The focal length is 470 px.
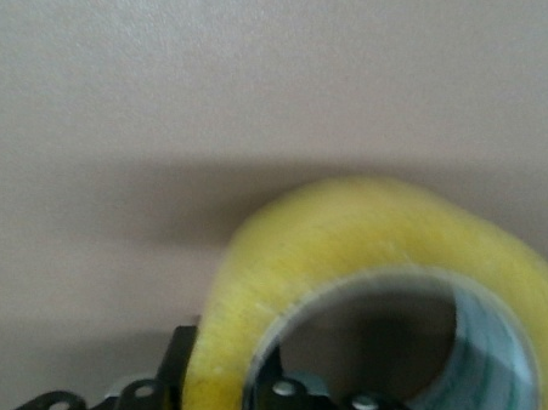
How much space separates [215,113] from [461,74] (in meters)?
0.081

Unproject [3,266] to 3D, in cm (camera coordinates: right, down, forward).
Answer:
(-9.2, 2.1, 15.6)

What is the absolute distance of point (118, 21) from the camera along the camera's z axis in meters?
0.141

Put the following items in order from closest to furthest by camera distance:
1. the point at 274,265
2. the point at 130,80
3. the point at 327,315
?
the point at 274,265 < the point at 130,80 < the point at 327,315

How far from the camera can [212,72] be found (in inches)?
5.76

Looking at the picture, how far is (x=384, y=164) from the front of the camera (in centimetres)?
15.7

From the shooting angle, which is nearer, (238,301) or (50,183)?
(238,301)

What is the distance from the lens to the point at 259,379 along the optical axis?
0.131 m

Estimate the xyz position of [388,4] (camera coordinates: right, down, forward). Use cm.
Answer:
(3.6, -6.3, 14.6)

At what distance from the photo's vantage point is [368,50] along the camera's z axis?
0.488ft

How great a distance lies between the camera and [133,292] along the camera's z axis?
0.160m

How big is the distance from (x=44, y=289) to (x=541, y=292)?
0.493 ft

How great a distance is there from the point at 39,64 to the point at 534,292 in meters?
0.156

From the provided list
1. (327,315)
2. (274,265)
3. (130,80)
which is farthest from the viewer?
(327,315)

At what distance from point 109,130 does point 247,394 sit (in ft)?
0.294

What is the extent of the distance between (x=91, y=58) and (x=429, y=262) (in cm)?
11.5

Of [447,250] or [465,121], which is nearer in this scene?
[447,250]

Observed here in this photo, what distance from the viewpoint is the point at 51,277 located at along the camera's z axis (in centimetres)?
15.7

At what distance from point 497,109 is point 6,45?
159 mm

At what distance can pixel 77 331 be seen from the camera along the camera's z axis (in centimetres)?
16.2

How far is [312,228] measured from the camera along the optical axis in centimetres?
11.5

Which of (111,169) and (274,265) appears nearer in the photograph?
(274,265)

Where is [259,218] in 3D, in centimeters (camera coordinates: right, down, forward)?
(-0.5, 0.4, 15.3)
